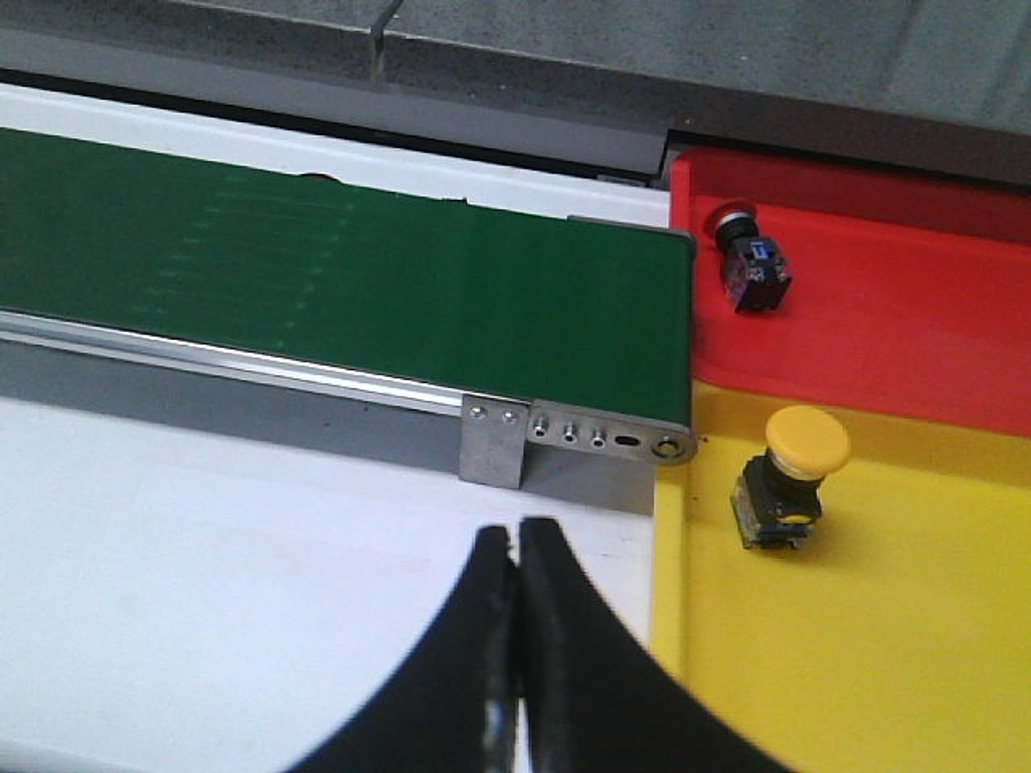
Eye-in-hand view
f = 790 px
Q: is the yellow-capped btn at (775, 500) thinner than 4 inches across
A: yes
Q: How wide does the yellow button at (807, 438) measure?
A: 1.4 inches, roughly.
